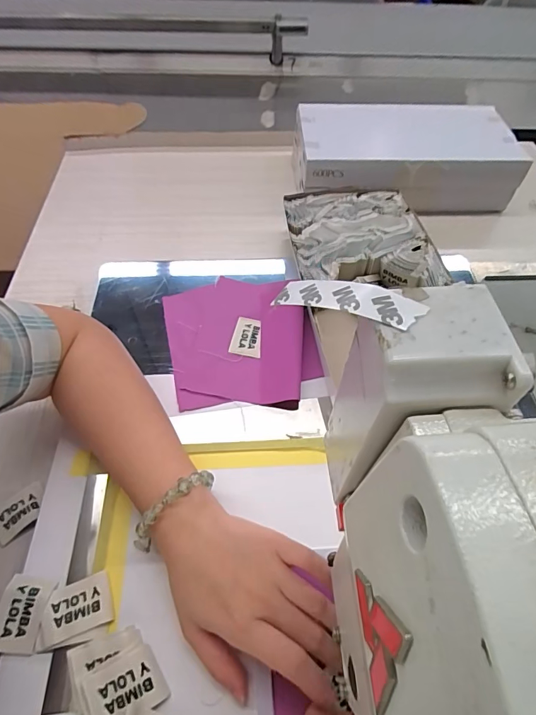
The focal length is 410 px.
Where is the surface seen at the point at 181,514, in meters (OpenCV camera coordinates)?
(-0.063, 0.114, 0.298)

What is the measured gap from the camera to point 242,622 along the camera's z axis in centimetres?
25.8

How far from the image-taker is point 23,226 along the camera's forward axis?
0.867 meters

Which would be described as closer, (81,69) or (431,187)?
(431,187)

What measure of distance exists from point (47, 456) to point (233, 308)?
0.237m

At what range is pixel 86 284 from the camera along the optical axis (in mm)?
508

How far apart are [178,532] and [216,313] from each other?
0.242m

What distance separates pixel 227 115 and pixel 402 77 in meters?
0.443

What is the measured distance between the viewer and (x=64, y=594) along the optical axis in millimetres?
301

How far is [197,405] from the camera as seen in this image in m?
0.396

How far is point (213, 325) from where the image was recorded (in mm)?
453

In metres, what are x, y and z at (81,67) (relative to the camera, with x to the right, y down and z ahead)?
(-0.426, -0.662, 0.938)

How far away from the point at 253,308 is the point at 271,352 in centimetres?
6.2

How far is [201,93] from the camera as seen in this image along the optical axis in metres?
0.938

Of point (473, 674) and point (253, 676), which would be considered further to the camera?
point (253, 676)

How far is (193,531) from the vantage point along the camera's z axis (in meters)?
0.292

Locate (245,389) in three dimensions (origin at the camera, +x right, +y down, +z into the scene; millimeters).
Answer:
(-22, 32, 406)

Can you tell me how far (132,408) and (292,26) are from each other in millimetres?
980

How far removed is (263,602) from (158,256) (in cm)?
42.1

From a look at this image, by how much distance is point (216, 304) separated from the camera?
46.7 centimetres

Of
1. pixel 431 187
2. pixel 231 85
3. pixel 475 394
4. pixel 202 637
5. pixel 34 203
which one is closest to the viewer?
pixel 475 394

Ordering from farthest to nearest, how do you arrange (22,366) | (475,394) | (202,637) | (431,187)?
(431,187) > (22,366) > (202,637) > (475,394)

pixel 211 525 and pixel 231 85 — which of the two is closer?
pixel 211 525
